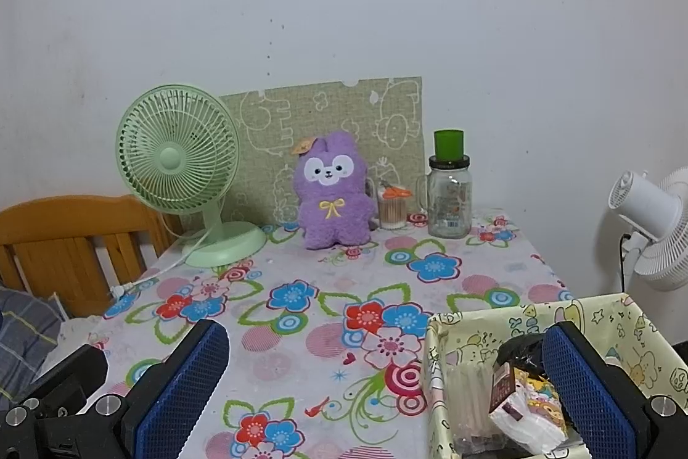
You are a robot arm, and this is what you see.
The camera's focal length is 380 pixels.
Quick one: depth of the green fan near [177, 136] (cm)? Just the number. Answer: 51.1
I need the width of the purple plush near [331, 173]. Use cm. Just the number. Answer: 12.2
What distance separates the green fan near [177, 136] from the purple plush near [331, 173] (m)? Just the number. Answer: 0.281
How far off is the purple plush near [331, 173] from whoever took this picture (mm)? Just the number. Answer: 679
